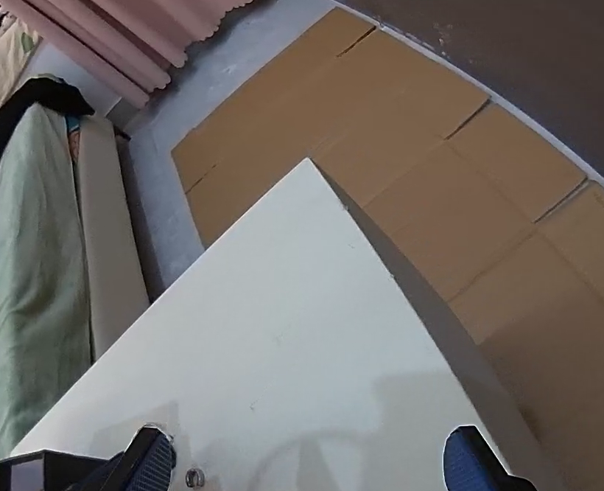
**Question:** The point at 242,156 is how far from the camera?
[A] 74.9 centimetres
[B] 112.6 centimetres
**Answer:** [B]

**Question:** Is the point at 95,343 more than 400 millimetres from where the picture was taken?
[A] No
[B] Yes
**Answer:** [B]

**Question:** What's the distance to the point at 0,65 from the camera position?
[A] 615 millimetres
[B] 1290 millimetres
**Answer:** [B]

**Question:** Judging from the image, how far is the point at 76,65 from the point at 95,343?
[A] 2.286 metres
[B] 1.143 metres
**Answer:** [B]

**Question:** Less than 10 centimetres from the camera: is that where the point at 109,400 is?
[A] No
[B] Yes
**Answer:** [A]

